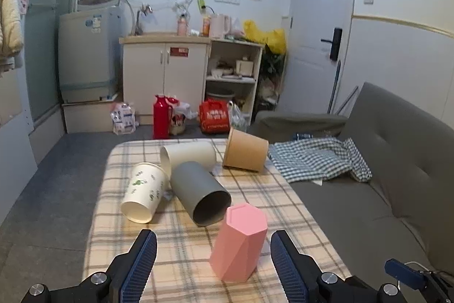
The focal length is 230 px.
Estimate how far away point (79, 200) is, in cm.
108.0
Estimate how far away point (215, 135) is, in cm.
188.6
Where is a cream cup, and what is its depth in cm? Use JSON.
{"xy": [189, 154], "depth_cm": 42.9}
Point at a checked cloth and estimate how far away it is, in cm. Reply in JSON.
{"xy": [316, 160], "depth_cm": 94.8}
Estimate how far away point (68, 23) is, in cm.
119.4
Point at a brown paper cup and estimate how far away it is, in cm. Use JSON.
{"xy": [244, 154], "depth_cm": 47.4}
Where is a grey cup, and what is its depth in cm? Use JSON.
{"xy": [201, 196], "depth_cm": 32.6}
